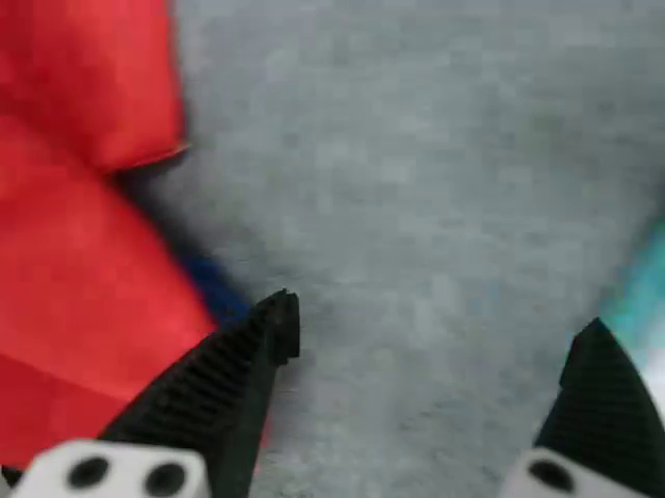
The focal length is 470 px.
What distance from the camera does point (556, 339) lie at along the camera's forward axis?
22.1 cm

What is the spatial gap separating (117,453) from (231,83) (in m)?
0.153

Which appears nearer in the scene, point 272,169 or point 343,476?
point 272,169

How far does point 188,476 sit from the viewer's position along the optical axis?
7.0cm

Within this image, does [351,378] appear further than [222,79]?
Yes

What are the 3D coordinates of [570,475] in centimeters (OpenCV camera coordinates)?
(3.6, 3.5, 7.1)

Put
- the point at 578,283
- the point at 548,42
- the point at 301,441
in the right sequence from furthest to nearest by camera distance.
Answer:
the point at 301,441 → the point at 578,283 → the point at 548,42

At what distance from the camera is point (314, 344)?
0.758 feet

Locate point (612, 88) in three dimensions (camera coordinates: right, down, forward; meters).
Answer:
(0.110, -0.060, 0.182)

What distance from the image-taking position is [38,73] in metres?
0.190

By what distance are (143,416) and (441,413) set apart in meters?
0.189

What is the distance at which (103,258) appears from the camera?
7.22 inches

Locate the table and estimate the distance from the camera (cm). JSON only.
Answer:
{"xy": [416, 157], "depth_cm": 19.6}

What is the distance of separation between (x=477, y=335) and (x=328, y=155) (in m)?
0.110

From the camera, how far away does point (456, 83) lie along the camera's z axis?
0.608 ft

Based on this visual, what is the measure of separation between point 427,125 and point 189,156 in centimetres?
10.1

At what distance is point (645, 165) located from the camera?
191 mm

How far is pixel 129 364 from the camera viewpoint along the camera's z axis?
7.67 inches
